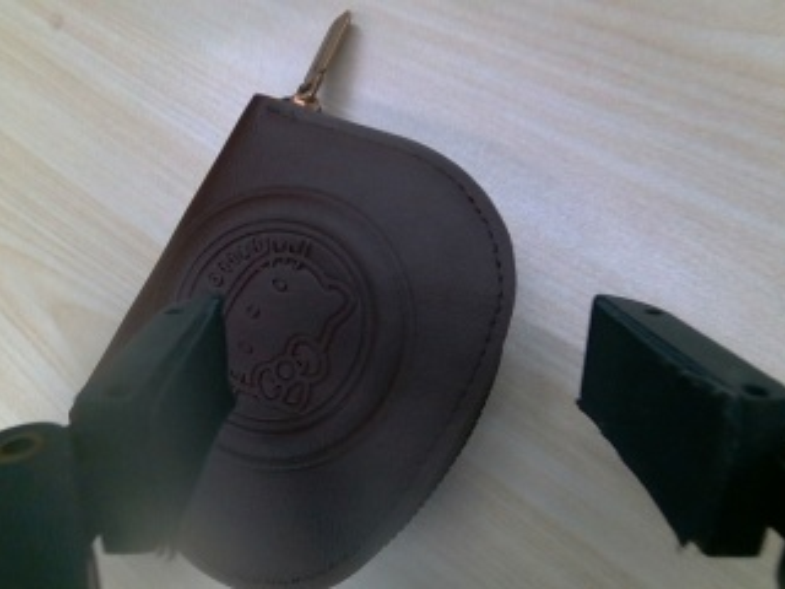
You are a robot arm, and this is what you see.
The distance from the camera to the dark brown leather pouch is 0.119 m.
